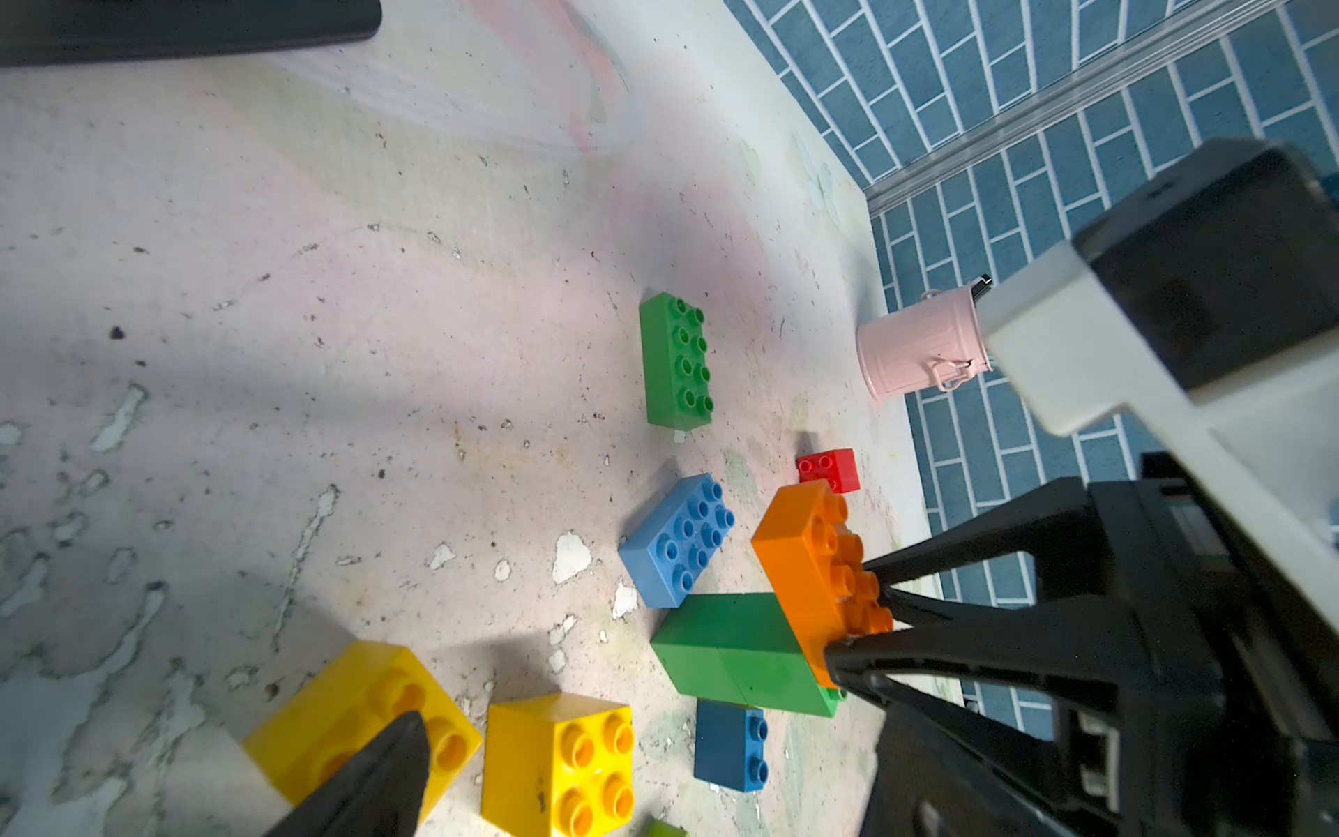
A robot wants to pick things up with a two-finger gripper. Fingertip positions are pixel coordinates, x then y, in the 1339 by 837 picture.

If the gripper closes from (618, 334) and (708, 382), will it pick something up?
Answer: Yes

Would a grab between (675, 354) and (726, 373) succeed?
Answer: No

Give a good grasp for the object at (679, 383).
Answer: [[616, 363], [713, 446]]

